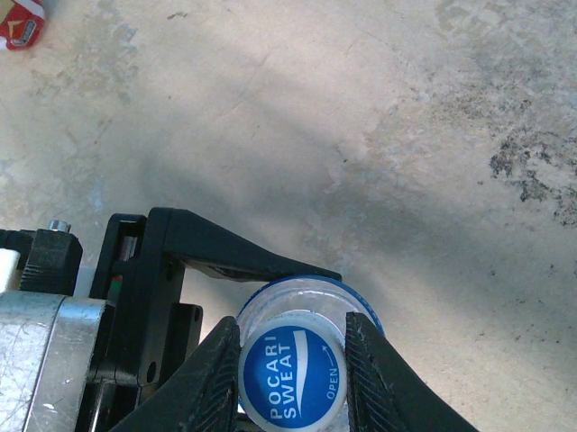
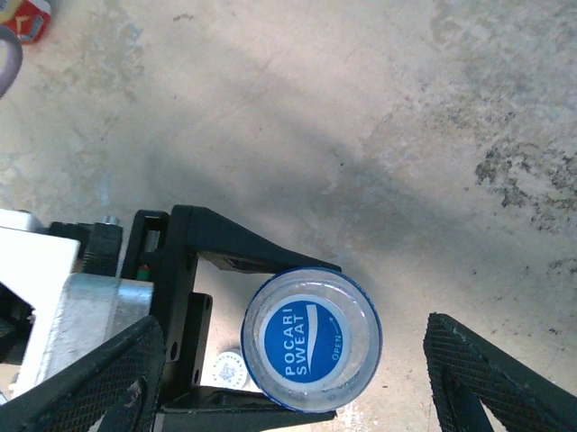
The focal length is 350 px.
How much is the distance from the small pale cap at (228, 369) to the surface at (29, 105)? 345 mm
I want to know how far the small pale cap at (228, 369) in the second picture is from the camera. 263 mm
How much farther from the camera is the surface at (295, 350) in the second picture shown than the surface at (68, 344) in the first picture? 66 mm
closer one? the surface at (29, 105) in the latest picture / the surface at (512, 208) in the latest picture the surface at (512, 208) in the latest picture
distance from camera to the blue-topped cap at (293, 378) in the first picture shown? 88 mm
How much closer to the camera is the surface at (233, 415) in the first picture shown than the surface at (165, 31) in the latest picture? 283 mm
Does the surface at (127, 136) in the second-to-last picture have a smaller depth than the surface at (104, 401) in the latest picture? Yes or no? no
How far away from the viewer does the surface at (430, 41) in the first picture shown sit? 293 mm
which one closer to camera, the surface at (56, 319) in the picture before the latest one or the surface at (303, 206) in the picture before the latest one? the surface at (56, 319) in the picture before the latest one
